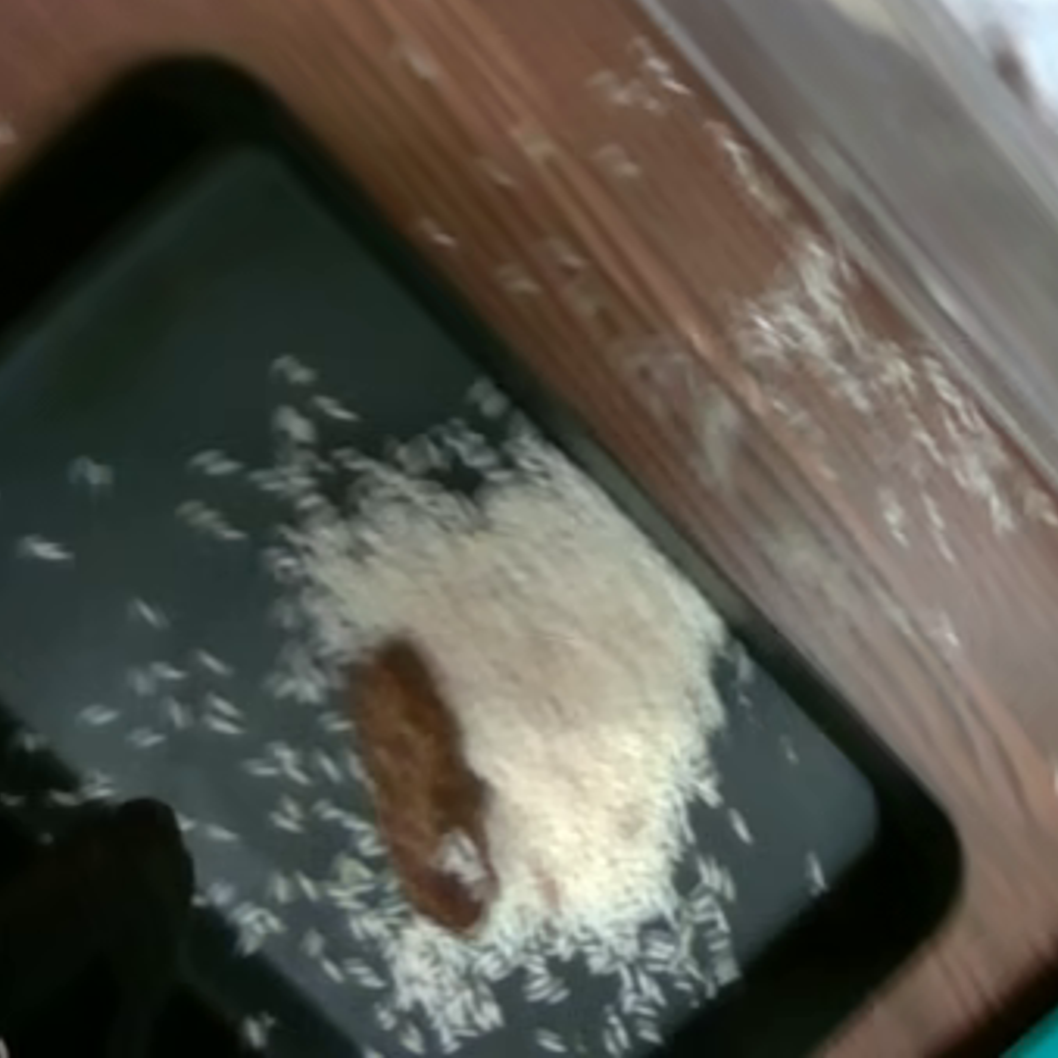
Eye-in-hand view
| the scrap longest dimension | 7.9 cm |
| distance the scrap seen at (426, 784) to the rice seen at (535, 638) | 4.7 cm |
| the scrap grasp width | 2.6 cm |
